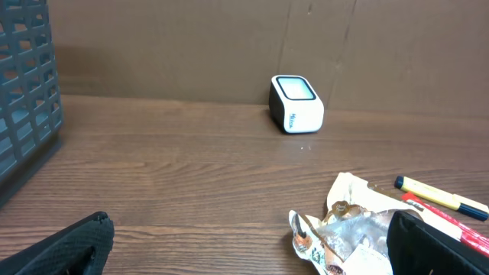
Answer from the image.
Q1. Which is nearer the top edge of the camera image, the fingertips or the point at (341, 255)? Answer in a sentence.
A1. The fingertips are closer to the top edge than the point at (341, 255).

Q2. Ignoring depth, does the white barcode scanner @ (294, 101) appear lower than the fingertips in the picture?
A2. No.

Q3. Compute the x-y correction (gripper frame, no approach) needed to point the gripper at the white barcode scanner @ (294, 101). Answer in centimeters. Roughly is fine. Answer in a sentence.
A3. Shift 10 centimetres to the right and 8 centimetres down.

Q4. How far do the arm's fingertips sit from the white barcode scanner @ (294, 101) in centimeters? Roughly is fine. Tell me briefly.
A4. 42 centimetres, roughly.

